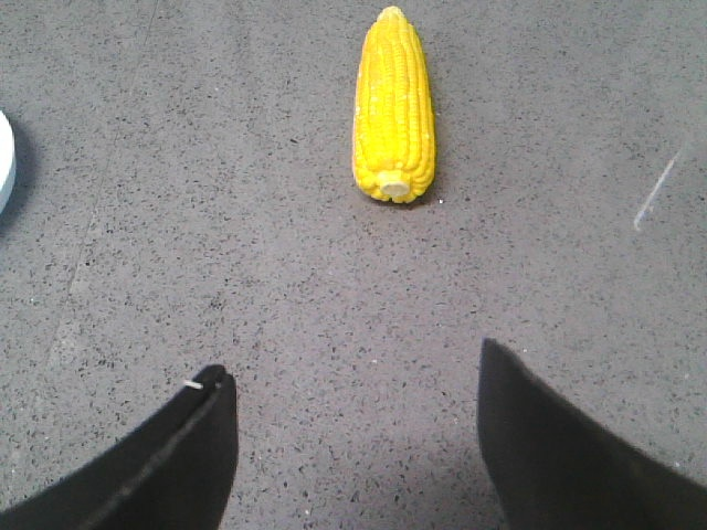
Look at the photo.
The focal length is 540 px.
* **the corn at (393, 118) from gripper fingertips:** 24cm
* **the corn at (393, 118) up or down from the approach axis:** up
